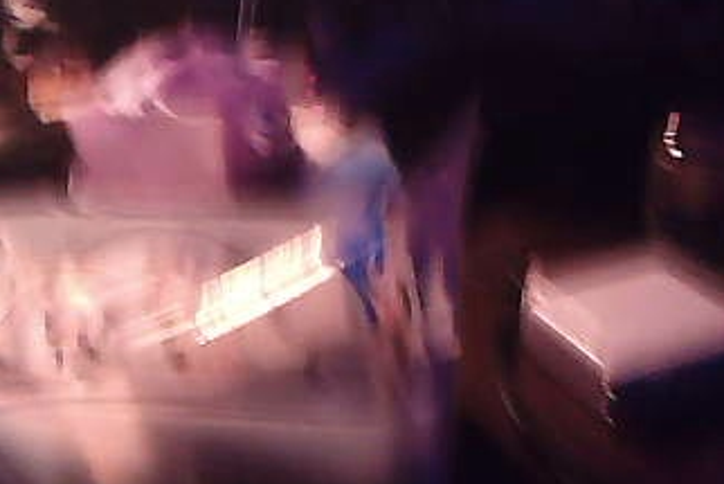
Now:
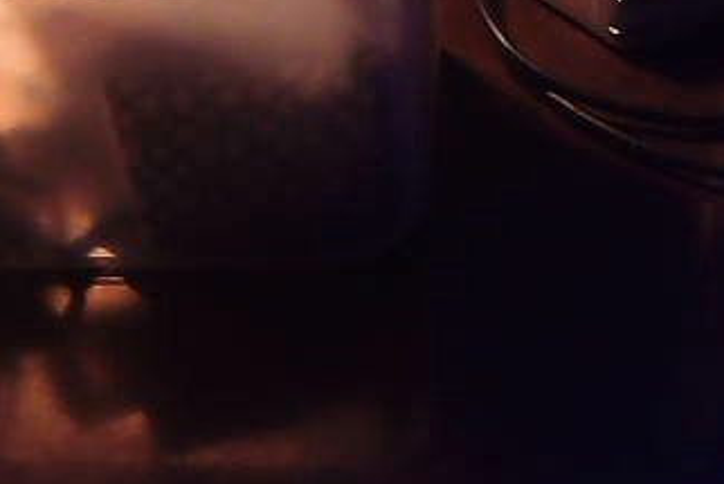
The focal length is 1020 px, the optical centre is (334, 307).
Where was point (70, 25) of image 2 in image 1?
[176, 436]
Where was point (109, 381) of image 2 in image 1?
out of view
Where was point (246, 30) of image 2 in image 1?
[311, 453]
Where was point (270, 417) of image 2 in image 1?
out of view
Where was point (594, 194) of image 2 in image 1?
out of view
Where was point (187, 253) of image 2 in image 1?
out of view
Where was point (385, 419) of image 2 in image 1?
out of view
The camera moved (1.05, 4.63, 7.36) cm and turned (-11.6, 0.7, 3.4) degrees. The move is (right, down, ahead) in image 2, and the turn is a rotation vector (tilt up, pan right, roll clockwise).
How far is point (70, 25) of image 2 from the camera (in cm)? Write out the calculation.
In image 1: (176, 436)
Lens distortion: small
Corrected for the turn = (176, 436) rotated by (11.6, -0.7, -3.4) degrees = (166, 238)
Disparity in y = 238 - 25 = 213 px
Pixels from centre = 238 - 307 = -69 px
Depth = (focal length * move down - pixels from centre * move ahead) / disparity = (1020 * 4.63 - (-69) * 7.36) / 213 = (4722.6 - (-507.84)) / 213 = 5230.44 / 213 = 24.6 cm
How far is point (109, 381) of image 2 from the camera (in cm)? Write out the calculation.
In image 1: out of view, so can't triangulate
Depth ~ 26.3 cm
